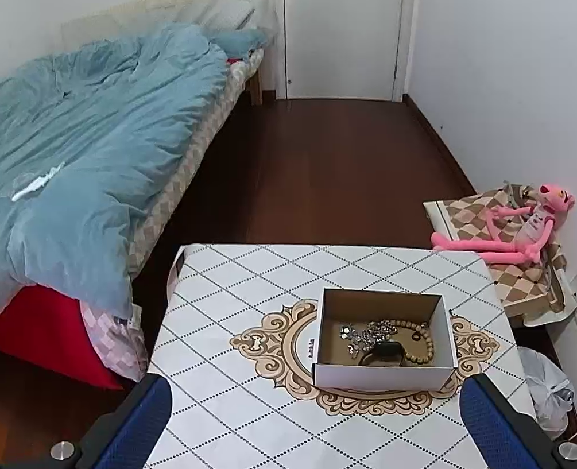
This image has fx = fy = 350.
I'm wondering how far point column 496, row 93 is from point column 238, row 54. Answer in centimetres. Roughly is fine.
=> 130 centimetres.
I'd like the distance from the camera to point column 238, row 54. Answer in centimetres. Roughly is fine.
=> 173 centimetres.
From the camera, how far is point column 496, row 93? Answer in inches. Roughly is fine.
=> 46 inches.
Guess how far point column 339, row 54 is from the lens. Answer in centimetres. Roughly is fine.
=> 226 centimetres.
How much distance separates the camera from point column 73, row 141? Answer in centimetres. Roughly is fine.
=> 87 centimetres.
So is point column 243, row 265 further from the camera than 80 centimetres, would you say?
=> No.
